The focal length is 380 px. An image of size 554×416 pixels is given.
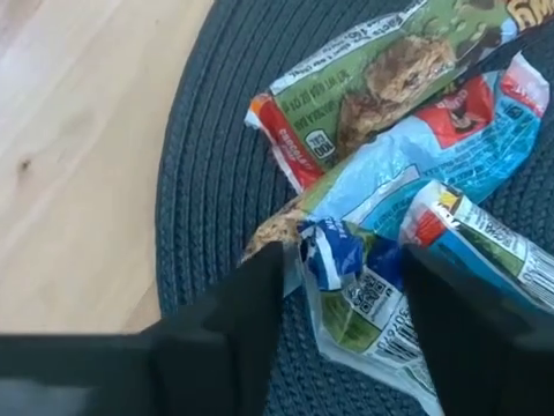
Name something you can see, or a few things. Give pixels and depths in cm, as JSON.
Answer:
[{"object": "white-and-green bar", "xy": [480, 254], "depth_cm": 10.8}]

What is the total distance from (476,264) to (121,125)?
0.134m

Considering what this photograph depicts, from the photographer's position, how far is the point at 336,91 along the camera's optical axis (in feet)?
0.395

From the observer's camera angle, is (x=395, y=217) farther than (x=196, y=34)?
No

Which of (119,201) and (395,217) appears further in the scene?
(119,201)

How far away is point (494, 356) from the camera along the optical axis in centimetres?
6.1

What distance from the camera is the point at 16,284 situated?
14.7 centimetres

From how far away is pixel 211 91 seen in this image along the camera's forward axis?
14.1cm

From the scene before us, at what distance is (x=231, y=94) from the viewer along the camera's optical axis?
14.2 centimetres

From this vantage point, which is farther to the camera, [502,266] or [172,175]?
[172,175]

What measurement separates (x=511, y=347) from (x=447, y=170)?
0.240 ft

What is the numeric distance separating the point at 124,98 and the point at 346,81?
0.085 m

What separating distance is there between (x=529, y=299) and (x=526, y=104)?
0.063m

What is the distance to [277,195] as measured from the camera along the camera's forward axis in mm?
141

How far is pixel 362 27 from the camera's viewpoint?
12.4 cm

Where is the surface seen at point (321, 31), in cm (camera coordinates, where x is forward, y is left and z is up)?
(14.0, -1.7, 6.7)

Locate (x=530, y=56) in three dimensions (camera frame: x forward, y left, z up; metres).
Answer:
(0.135, -0.098, 0.059)

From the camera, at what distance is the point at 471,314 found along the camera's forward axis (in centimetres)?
6.8
